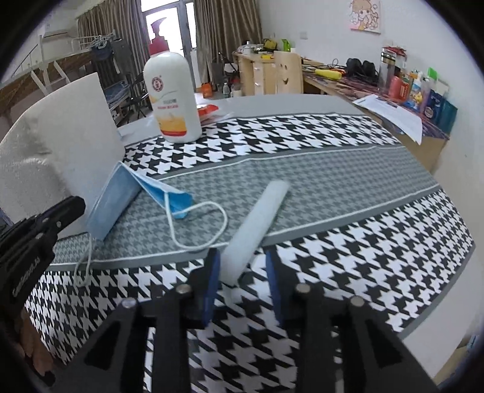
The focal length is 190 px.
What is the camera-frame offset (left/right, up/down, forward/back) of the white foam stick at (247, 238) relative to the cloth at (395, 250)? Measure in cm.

left by 14; up by 2; forward by 1

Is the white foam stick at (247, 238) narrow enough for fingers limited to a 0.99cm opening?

No

